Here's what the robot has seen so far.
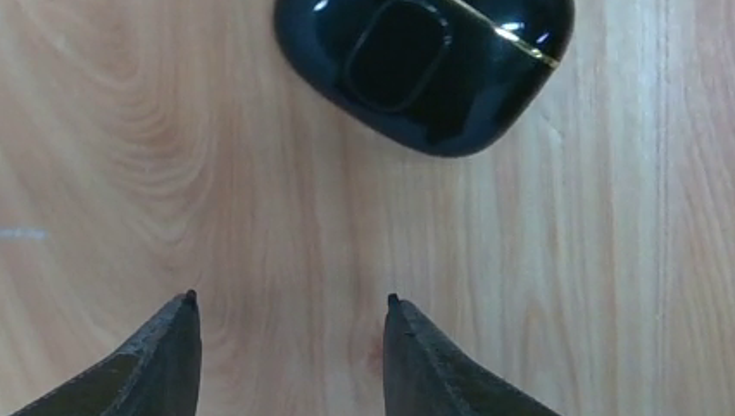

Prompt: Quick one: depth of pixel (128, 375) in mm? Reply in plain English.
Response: The depth of pixel (128, 375) is 98 mm.

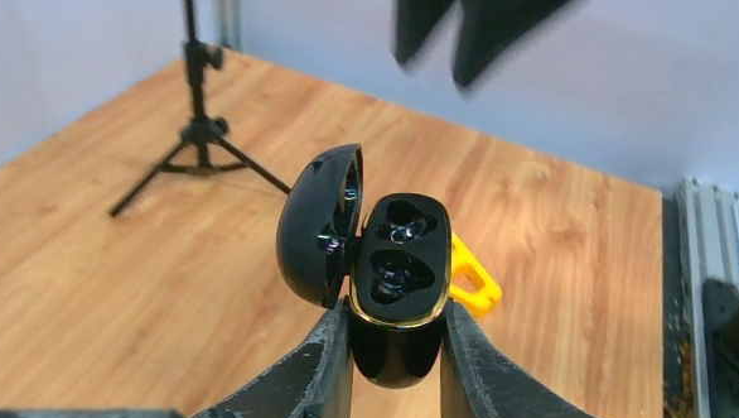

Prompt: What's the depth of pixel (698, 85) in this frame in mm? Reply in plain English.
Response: Pixel (698, 85) has a depth from the camera of 678 mm.

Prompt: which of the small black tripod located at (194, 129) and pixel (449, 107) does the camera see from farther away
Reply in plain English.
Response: Of the small black tripod located at (194, 129) and pixel (449, 107), the more remote from the camera is pixel (449, 107).

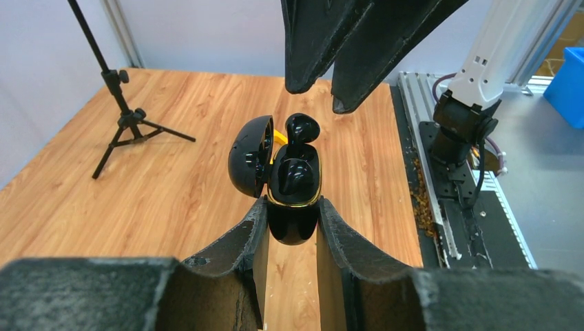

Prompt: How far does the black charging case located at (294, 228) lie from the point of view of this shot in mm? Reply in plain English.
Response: In camera coordinates, the black charging case located at (294, 228) has a depth of 121 mm.

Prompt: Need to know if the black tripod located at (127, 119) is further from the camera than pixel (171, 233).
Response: yes

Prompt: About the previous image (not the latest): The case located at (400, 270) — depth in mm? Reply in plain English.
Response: Measured from the camera, the case located at (400, 270) is 126 mm away.

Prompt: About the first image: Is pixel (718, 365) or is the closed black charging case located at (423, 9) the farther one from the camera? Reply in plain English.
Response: As for pixel (718, 365) and the closed black charging case located at (423, 9), the farther away is pixel (718, 365).

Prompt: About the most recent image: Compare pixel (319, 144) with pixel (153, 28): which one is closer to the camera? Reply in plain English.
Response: Of pixel (319, 144) and pixel (153, 28), the camera is closer to pixel (319, 144).

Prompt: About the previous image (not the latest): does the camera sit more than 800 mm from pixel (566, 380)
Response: no

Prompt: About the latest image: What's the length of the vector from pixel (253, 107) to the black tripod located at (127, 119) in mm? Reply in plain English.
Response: distance from pixel (253, 107) to the black tripod located at (127, 119) is roughly 256 mm

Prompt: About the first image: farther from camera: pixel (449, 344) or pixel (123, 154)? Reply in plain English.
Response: Ranking pixel (449, 344) and pixel (123, 154) by depth, the farther comes out as pixel (123, 154).

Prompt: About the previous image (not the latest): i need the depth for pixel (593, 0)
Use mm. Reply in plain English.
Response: The camera sees pixel (593, 0) at a depth of 673 mm.

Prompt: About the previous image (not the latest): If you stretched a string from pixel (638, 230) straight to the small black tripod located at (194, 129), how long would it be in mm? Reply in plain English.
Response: A straight line from pixel (638, 230) to the small black tripod located at (194, 129) would be 526 mm long.

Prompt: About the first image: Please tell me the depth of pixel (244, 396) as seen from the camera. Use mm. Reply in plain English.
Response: Looking through the camera, pixel (244, 396) is about 196 mm away.

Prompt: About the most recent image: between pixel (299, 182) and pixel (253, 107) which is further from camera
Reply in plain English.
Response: Measured from the camera, the farther of pixel (299, 182) and pixel (253, 107) is pixel (253, 107).

